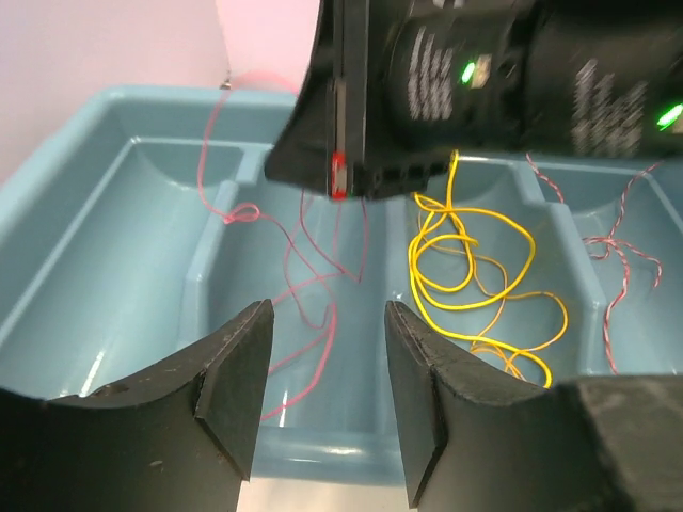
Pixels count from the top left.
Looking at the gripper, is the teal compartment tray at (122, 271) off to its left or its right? Left
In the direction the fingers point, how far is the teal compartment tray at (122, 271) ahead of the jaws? 11.5 centimetres
